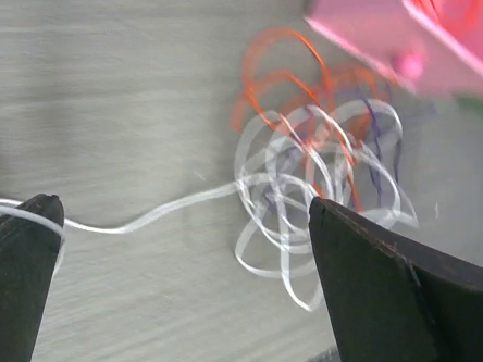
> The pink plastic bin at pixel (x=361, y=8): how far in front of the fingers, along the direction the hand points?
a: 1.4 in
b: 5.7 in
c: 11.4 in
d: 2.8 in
b
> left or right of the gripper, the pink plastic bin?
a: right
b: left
a
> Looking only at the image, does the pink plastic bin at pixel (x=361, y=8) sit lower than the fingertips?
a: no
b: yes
a
